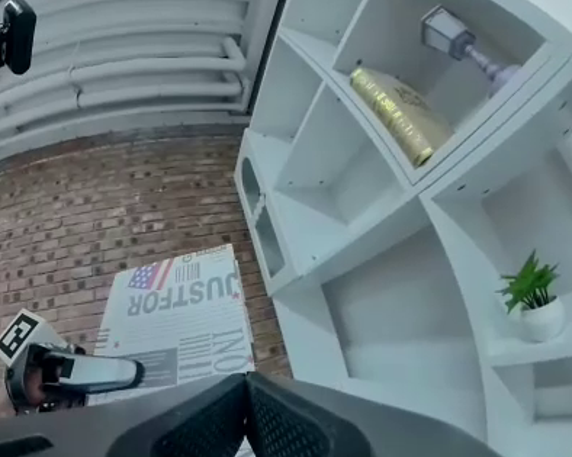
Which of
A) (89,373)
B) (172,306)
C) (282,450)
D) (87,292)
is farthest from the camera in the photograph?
(87,292)

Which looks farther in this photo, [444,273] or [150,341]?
[444,273]

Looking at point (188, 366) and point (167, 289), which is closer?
point (188, 366)

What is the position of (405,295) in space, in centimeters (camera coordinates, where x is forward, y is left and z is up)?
(68.2, -40.2, -20.7)

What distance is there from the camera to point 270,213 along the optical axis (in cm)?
77.3

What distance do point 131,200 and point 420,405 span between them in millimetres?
1522

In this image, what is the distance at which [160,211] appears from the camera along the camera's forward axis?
1.013 meters

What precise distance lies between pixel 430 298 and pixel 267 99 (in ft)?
2.827

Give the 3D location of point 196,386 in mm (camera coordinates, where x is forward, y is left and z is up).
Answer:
(75, 37, -69)

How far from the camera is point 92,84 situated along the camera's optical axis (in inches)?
34.81

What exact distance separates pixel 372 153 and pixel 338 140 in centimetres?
11.7

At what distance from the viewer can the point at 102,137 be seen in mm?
1118

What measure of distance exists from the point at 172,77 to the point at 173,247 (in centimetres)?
109.1

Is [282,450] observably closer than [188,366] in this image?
Yes

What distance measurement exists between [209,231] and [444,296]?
3.260 ft

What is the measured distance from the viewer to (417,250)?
650mm

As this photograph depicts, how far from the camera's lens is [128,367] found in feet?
0.441

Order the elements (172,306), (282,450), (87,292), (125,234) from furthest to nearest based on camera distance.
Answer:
(125,234)
(87,292)
(172,306)
(282,450)

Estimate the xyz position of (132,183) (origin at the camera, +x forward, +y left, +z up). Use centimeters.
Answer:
(103.2, 82.4, 27.7)

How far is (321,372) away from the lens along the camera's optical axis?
779 millimetres

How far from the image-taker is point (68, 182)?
88.8 centimetres

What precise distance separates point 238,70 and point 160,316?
146.9cm

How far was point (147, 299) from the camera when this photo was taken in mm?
201
